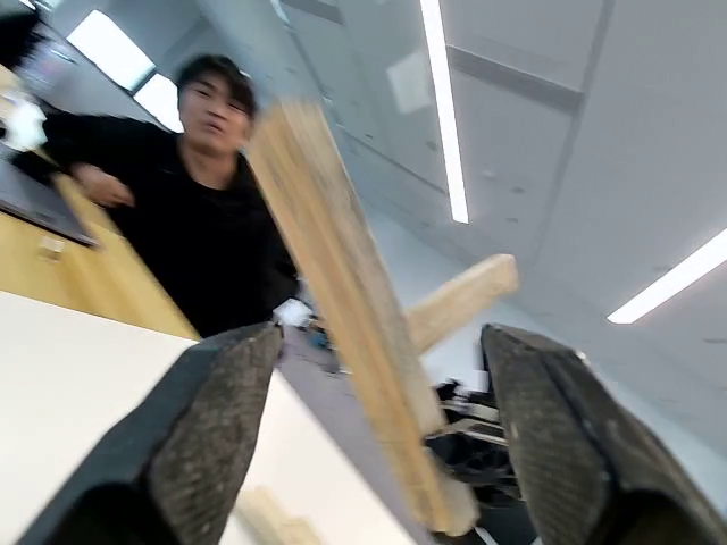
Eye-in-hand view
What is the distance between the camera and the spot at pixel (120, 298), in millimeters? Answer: Roughly 560 millimeters
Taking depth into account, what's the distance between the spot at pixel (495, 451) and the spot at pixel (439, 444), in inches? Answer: Roughly 1.1 inches
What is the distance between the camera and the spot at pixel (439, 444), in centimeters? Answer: Roughly 16.7 centimeters
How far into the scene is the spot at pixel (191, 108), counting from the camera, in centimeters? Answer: Roughly 85.1 centimeters
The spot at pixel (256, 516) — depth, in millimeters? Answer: Roughly 336 millimeters
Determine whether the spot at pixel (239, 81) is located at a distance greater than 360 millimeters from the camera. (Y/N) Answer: Y
